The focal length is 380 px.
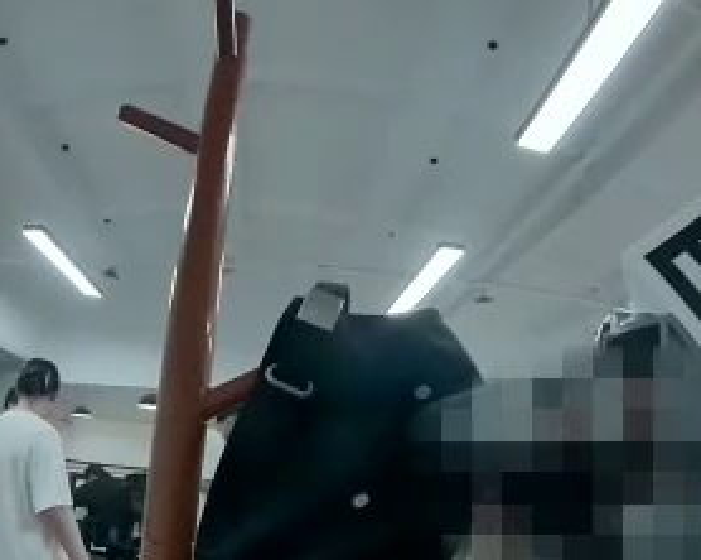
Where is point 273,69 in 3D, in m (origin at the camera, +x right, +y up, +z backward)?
(-0.424, 1.379, -2.444)

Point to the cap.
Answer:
(341,452)

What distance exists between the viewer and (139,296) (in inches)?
173.26

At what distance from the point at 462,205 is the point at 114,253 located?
3636 mm

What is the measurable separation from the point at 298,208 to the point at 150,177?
53.03 inches

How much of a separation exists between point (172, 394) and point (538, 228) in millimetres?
4148

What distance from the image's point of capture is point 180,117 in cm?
262.6

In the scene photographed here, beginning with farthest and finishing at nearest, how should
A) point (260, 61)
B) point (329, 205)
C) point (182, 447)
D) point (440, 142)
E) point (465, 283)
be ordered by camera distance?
1. point (465, 283)
2. point (329, 205)
3. point (440, 142)
4. point (260, 61)
5. point (182, 447)

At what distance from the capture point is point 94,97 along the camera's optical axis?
229.6cm

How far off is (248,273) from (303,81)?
2511 millimetres

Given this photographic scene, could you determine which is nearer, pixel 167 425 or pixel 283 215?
pixel 167 425

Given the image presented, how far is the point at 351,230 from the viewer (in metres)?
3.920

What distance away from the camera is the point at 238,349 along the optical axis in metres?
4.388

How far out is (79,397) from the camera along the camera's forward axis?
12.401ft

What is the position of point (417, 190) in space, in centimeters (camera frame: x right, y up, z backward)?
(57.5, 76.7, -347.3)

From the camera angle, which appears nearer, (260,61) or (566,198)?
(260,61)

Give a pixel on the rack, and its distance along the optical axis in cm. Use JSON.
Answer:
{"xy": [195, 311], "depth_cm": 22.3}

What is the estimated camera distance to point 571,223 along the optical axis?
3729 millimetres

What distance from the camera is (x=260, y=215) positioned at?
12.071 feet
